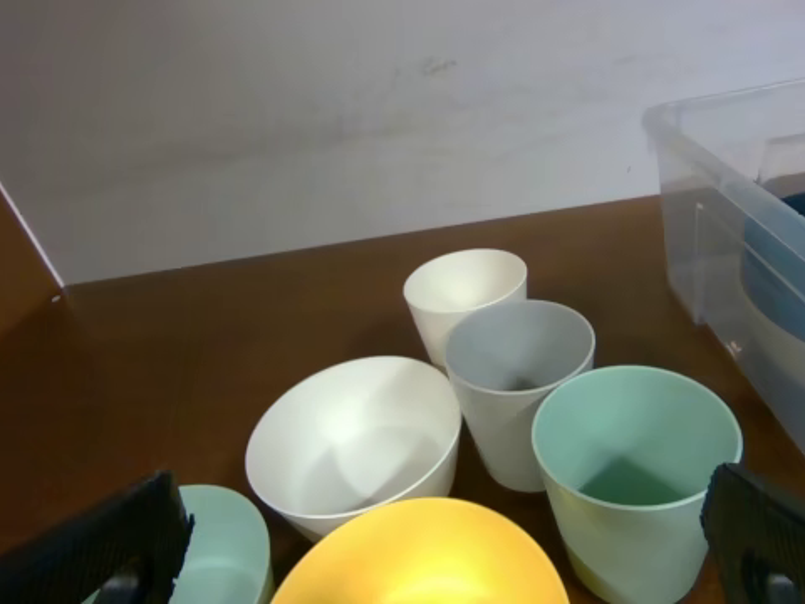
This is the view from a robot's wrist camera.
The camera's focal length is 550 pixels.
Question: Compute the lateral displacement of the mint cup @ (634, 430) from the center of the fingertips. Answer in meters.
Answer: 0.086m to the right

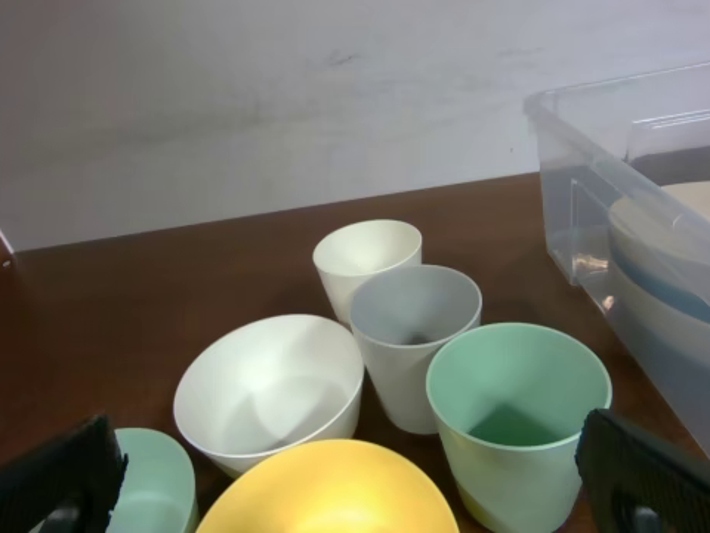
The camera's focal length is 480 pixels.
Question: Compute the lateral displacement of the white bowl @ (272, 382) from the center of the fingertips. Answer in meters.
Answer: 0.061m to the left

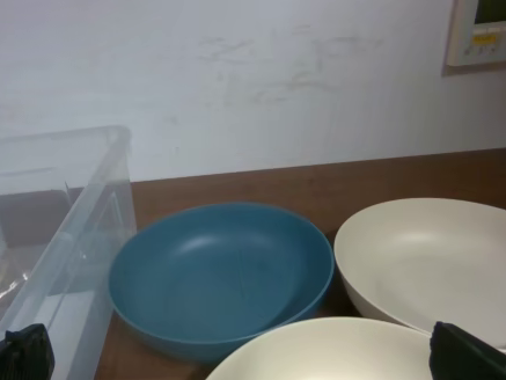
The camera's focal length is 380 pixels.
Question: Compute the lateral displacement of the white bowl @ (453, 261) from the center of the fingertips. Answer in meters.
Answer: 0.221m to the right

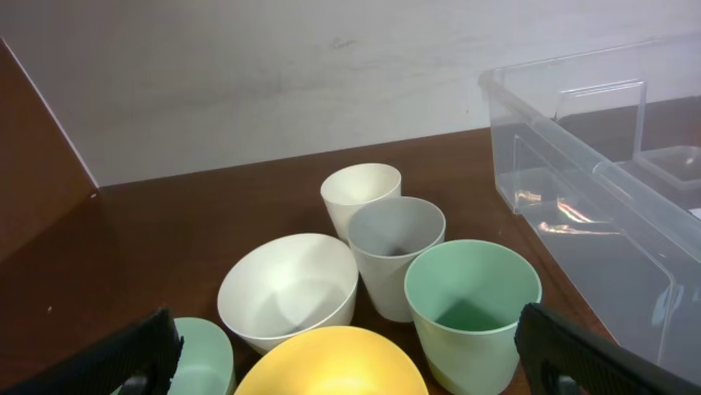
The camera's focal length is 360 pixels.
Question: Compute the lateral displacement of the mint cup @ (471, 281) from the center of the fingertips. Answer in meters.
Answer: 0.086m to the right

